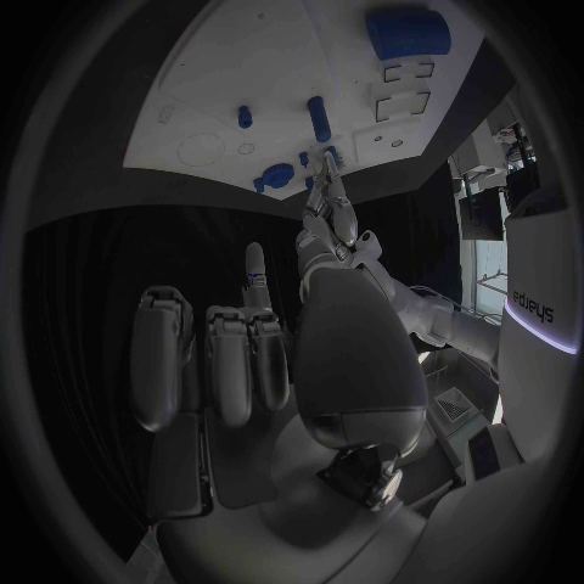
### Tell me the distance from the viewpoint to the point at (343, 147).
About 9.2 inches.

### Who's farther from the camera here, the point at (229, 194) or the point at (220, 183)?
The point at (229, 194).

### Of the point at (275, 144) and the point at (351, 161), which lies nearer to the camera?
The point at (275, 144).

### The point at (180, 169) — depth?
About 7.1 inches.

